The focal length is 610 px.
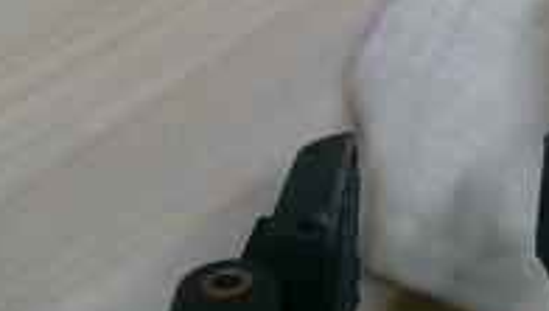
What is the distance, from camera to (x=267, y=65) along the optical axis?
14.0 centimetres

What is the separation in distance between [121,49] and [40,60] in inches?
0.70

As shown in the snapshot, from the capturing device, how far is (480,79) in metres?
0.131

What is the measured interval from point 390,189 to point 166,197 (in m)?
0.046

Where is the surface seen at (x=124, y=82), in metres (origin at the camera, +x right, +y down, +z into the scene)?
(-0.032, -0.016, 0.143)

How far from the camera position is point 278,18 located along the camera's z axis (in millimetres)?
145

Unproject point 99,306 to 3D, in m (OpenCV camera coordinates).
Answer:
(-0.032, 0.029, 0.125)

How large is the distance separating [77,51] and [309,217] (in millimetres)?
91

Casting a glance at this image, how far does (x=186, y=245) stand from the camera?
0.416 ft

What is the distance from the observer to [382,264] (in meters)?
0.119

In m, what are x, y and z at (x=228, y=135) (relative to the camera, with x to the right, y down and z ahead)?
(-0.009, -0.004, 0.135)

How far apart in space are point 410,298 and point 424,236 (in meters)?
0.013

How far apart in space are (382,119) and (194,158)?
4.1 cm

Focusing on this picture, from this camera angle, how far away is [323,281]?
74 millimetres

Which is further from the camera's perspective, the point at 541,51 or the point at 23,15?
the point at 23,15

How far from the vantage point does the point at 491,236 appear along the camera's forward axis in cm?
11.8

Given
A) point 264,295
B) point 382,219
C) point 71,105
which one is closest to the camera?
point 264,295

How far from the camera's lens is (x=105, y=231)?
0.428ft

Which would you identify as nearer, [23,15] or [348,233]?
[348,233]

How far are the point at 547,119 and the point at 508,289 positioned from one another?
3.9 centimetres

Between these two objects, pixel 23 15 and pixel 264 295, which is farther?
pixel 23 15

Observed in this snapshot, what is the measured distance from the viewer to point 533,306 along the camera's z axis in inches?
4.38

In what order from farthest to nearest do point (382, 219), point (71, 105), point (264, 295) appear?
1. point (71, 105)
2. point (382, 219)
3. point (264, 295)
